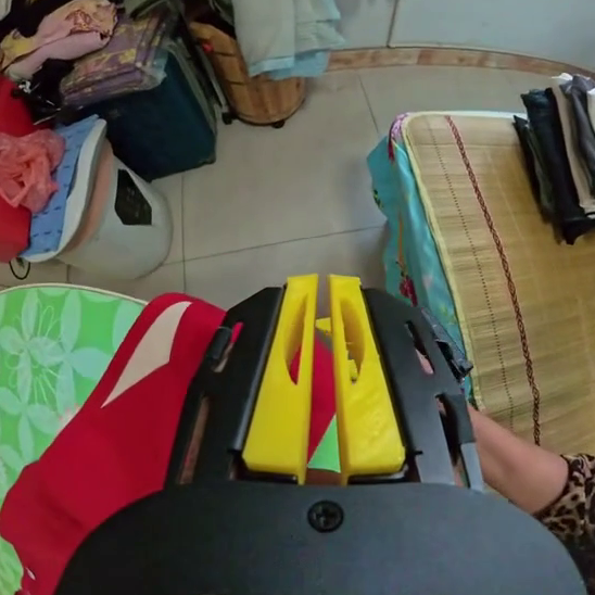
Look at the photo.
So how far away from us is the spot at pixel (x=47, y=178) in this picture?
654mm

Straight-line distance, the spot at pixel (x=47, y=178) to the spot at pixel (x=349, y=257)?
1140mm

Say the depth of the spot at pixel (x=349, y=257).
1285mm

What's the distance to the spot at pixel (x=157, y=263) from the camera position?
1318mm

